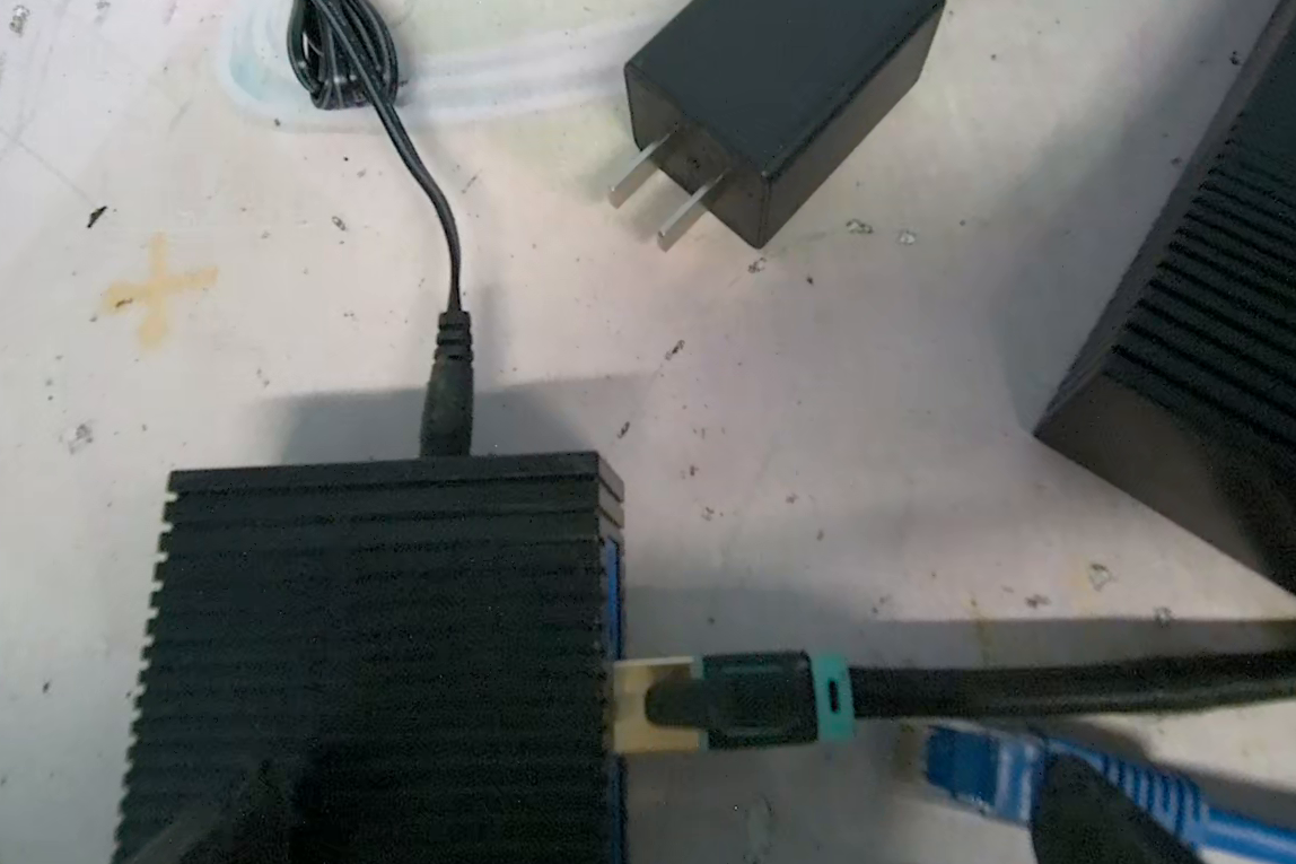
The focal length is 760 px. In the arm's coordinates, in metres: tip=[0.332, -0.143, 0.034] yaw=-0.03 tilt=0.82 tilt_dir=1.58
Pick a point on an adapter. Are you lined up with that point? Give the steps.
Adapter: pixel (762, 85)
Going straight down, the gripper lands at: (654, 764)
Offset right in the picture ~ 0.020 m
Offset up in the picture ~ 0.101 m
Picture right, in the arm's axes = (cos(yaw), sin(yaw)) = (cos(-0.03), sin(-0.03)) = (1.000, -0.030)
Picture up, in the arm's axes = (-sin(yaw), cos(yaw)) = (0.030, 1.000)
Move = offset right * picture right + offset up * picture up = 0.020 * (1.000, -0.030) + 0.101 * (0.030, 1.000) = (0.023, 0.100) m
Goal = tip + move = (0.332, -0.143) + (0.023, 0.100) = (0.355, -0.043) m
Distance to move = sqrt(0.023**2 + 0.100**2) = 0.103 m
Lined up (within 0.02 m)? 0.103 >= 0.02, so no
